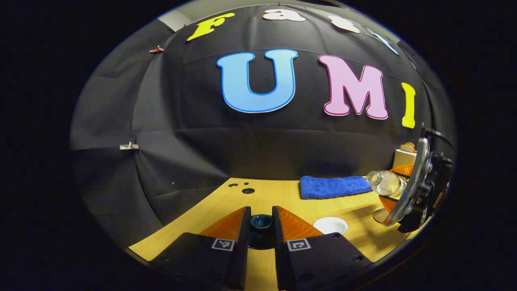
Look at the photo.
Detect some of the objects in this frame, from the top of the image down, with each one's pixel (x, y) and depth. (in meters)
blue letter U: [237, 93], 0.455 m
blue towel: [311, 188], 0.466 m
white bowl: [326, 225], 0.214 m

